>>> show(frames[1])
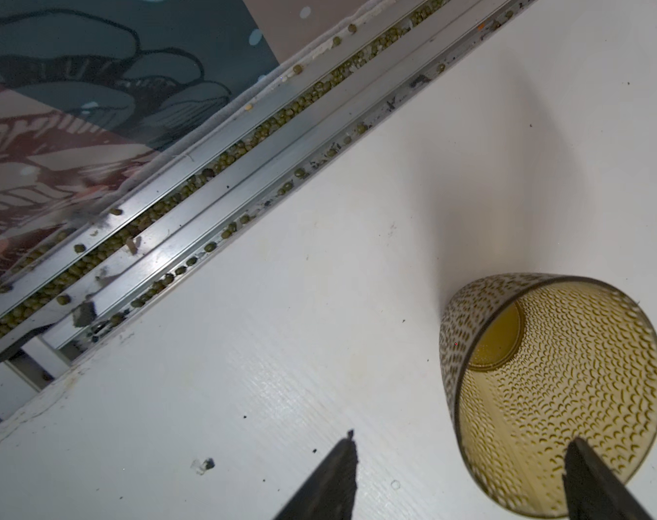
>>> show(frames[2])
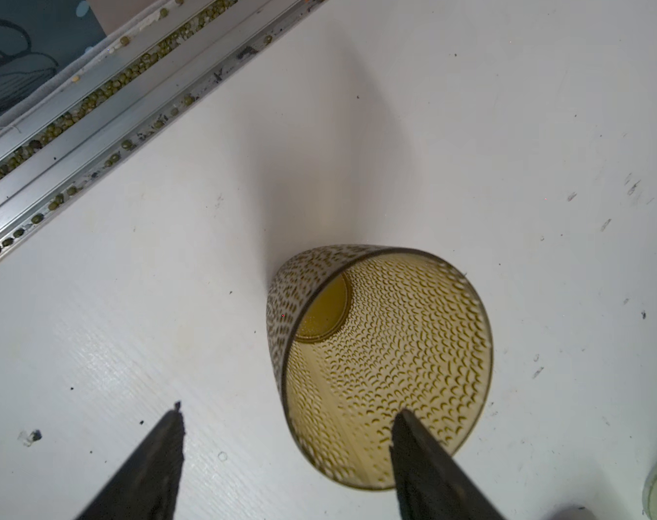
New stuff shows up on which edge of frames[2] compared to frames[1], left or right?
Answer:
right
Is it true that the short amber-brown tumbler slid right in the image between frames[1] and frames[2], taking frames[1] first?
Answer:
no
